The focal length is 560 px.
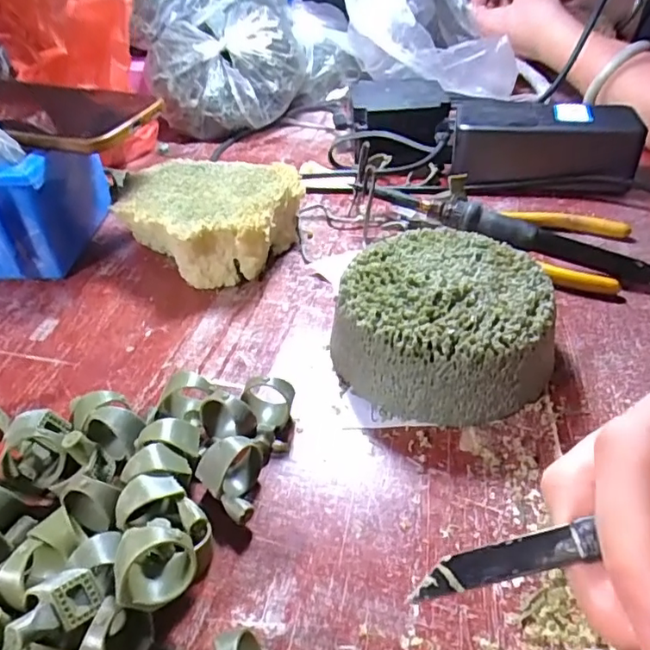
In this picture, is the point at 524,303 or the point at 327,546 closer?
the point at 327,546

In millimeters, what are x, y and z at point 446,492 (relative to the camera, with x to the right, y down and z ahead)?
(50, 69, 229)

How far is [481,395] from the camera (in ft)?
0.81

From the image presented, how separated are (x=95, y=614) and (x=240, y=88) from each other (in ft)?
1.46

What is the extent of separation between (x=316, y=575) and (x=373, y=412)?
0.08 metres

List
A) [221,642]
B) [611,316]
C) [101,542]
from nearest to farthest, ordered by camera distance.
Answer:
[221,642]
[101,542]
[611,316]

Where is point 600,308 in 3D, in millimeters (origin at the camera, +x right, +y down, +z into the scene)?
(157, -10, 317)

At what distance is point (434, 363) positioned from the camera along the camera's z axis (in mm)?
239

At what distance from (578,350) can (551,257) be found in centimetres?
7.1

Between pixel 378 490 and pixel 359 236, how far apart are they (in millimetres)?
202

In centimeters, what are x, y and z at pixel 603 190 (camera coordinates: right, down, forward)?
(20.5, -9.9, 40.9)

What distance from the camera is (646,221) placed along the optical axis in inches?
15.08

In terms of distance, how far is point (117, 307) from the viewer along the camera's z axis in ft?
1.11

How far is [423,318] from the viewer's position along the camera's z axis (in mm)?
247

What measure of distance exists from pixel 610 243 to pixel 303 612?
301mm

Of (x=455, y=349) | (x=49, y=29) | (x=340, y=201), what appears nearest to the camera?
(x=455, y=349)

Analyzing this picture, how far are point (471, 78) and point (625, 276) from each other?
0.29 meters

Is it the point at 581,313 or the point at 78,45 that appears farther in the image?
the point at 78,45

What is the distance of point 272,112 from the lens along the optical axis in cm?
51.6

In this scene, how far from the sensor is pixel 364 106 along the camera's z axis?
442mm

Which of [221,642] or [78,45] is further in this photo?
[78,45]

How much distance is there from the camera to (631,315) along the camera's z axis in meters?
0.31

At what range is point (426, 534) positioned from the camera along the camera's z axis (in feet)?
0.71
